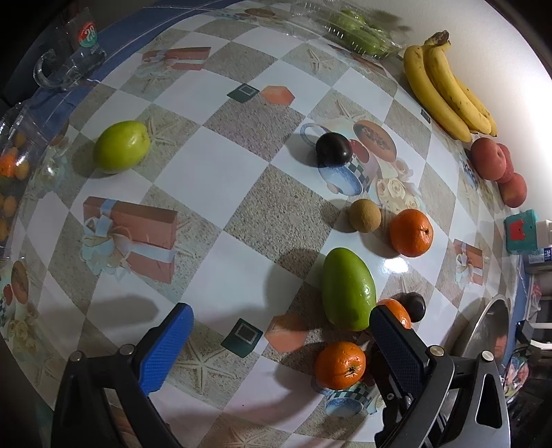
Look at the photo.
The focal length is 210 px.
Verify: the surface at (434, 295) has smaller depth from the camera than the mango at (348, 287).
No.
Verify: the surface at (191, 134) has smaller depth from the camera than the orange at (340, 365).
No.
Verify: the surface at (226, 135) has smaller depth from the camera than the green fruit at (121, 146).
No.
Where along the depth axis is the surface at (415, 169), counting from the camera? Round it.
The depth is 0.18 metres.
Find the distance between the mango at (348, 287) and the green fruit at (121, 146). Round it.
Approximately 0.18 metres.
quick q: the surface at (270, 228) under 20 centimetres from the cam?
Yes.
